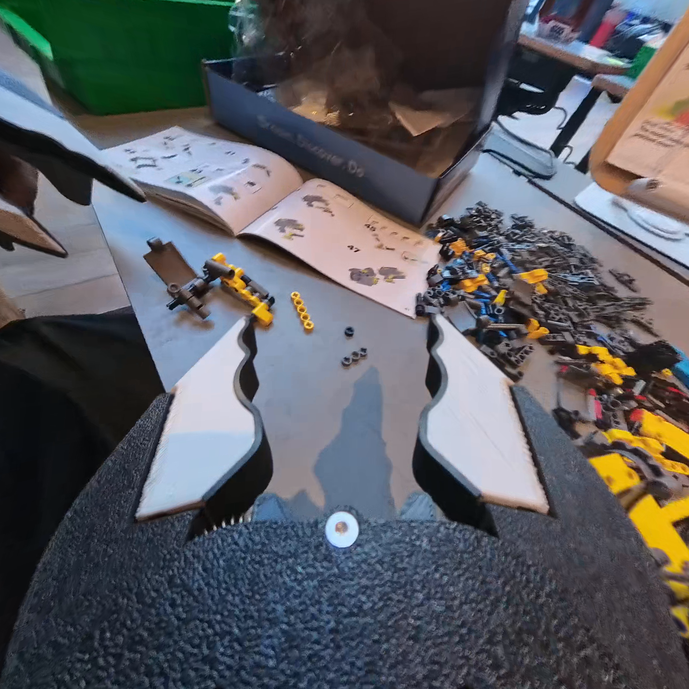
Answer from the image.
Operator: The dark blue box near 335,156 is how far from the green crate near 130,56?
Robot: 0.259 m
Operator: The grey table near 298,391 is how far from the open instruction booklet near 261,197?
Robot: 0.214 m
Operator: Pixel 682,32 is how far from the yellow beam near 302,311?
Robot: 0.504 m
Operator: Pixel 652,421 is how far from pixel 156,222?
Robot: 0.448 m
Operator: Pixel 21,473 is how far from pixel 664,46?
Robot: 0.678 m
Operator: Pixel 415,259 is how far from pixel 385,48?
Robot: 0.286 m
